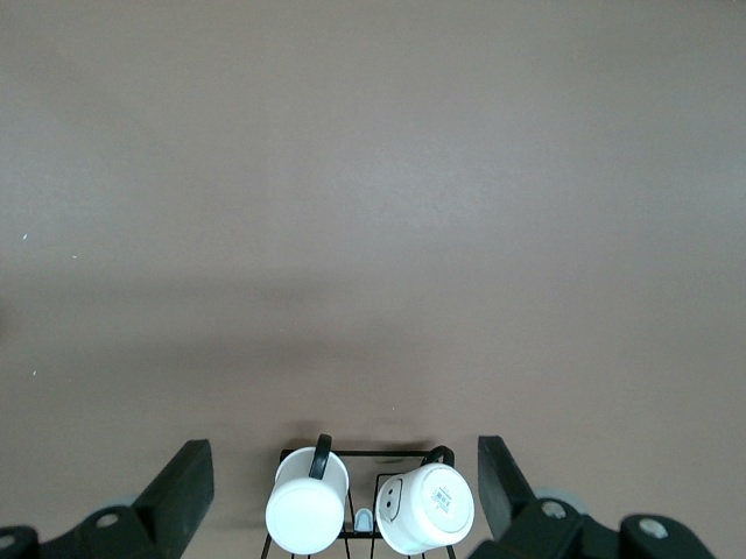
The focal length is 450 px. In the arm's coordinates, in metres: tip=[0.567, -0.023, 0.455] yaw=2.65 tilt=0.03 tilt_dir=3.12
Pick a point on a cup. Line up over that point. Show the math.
Cup: pixel (304, 517)
Where the gripper would land: (355, 291)
Offset right in the picture ~ -0.056 m
Offset up in the picture ~ -0.217 m
Picture right, in the arm's axes = (cos(yaw), sin(yaw)) = (cos(2.65), sin(2.65)) = (-0.882, 0.472)
Picture up, in the arm's axes = (-sin(yaw), cos(yaw)) = (-0.472, -0.882)
Move = offset right * picture right + offset up * picture up = -0.056 * (-0.882, 0.472) + (-0.217) * (-0.472, -0.882) = (0.152, 0.165) m
Goal = tip + move = (0.567, -0.023) + (0.152, 0.165) = (0.719, 0.142) m
Distance to move = sqrt(0.152**2 + 0.165**2) = 0.224 m
Lined up before moving (within 0.02 m)? 0.224 >= 0.02, so no
